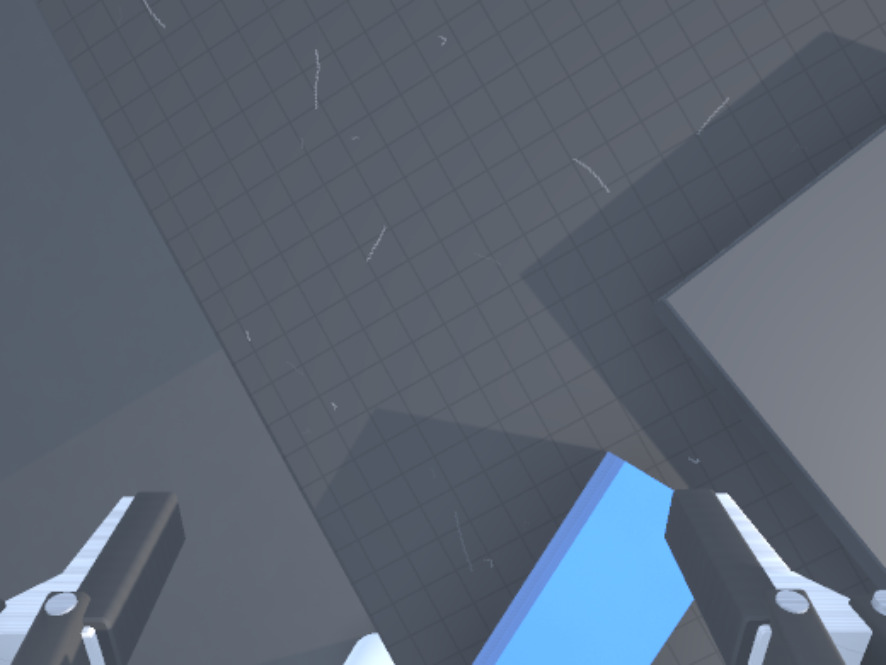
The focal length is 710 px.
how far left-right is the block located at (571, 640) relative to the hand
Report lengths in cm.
right 4.3 centimetres
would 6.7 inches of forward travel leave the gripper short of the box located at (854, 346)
no
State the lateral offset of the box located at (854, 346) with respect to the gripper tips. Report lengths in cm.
right 12.4 centimetres
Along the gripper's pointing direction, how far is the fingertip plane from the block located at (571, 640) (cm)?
3.1 centimetres
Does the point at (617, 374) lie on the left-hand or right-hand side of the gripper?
right
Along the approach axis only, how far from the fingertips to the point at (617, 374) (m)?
0.094 metres
